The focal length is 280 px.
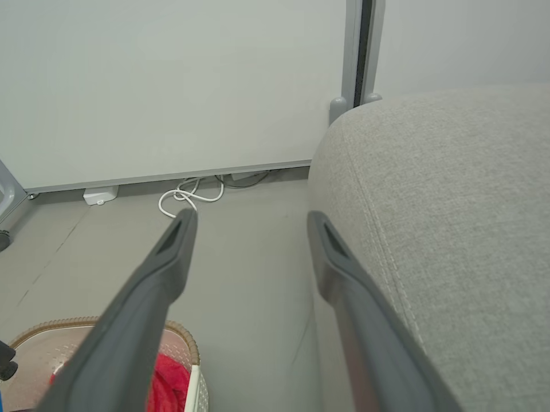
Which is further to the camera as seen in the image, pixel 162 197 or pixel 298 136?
pixel 162 197

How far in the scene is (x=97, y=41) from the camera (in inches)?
21.14

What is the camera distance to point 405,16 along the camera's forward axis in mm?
541

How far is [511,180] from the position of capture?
20.3 cm

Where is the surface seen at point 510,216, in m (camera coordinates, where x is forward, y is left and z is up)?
(0.181, -0.148, -0.007)

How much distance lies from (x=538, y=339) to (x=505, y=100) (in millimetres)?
265

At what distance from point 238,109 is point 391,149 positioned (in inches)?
18.29

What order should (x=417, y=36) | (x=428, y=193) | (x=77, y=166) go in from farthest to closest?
(x=77, y=166) > (x=417, y=36) > (x=428, y=193)

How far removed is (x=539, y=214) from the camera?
17.7cm

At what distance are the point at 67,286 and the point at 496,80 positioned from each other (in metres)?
1.068

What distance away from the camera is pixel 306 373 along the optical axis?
446 millimetres

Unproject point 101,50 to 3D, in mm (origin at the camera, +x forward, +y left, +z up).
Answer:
(550, 366, 329)

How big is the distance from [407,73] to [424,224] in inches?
21.44

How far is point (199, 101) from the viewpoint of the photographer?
63.5 cm

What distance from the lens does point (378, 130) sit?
30.4cm

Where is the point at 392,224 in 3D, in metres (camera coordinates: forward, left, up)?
(0.210, -0.085, -0.013)

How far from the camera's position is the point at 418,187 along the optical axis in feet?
0.730

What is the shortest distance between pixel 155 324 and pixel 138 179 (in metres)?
0.799

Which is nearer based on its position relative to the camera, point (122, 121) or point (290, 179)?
point (122, 121)

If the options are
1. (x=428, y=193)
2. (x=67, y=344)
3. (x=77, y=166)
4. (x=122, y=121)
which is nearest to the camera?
(x=428, y=193)

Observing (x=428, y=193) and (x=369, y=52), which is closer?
(x=428, y=193)

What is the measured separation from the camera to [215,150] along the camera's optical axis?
72.4 centimetres

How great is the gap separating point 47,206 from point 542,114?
3.709ft
